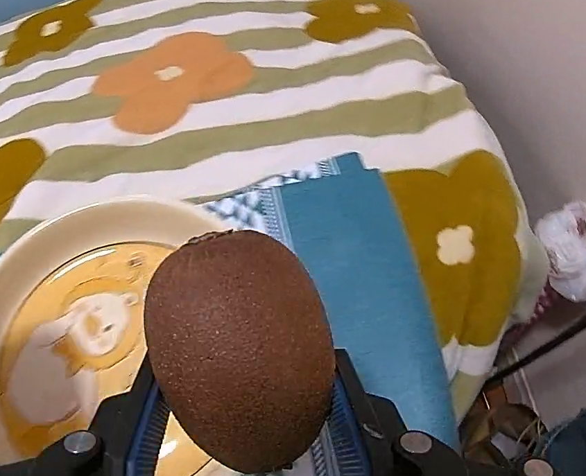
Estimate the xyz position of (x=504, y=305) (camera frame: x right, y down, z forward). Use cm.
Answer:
(26.8, 8.1, 48.4)

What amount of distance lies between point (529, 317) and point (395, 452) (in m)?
0.669

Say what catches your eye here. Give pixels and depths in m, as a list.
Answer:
- brown kiwi (240, 356): 0.092 m
- striped flowered blanket (174, 107): 0.650 m
- white bag (576, 252): 0.574 m
- blue cloth (354, 266): 0.256 m

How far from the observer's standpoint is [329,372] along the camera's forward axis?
0.101 meters

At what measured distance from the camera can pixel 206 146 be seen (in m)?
0.600

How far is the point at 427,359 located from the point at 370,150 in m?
0.395

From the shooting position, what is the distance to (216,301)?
0.096 meters

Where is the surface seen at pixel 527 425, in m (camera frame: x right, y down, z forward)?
(0.413, 0.311, 0.600)

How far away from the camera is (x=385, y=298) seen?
0.243m

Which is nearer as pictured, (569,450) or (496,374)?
(569,450)

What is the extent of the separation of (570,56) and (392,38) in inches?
12.74

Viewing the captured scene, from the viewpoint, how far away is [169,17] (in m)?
0.809

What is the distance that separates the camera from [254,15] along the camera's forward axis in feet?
2.626

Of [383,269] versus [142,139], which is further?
[142,139]

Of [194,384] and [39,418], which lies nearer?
[194,384]

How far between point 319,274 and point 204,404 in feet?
0.548

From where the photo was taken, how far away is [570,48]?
0.549 metres

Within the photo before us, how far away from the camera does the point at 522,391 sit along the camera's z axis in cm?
79.8
